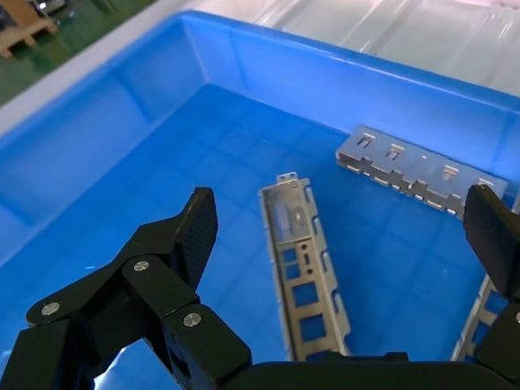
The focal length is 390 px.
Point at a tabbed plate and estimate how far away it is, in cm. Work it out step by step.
Location: (421, 176)
Opposite edges: (411, 196), (429, 150)
Apparent size = sqrt((429 - 411)^2 + (196 - 150)^2) = 49 px
Physical size: about 3.6 cm
Distance = focal length * physical size / apparent size = 390 * 3.6 / 49 = 28.7 cm
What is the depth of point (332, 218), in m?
0.277
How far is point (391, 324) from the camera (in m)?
0.228
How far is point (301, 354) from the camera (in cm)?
21.7
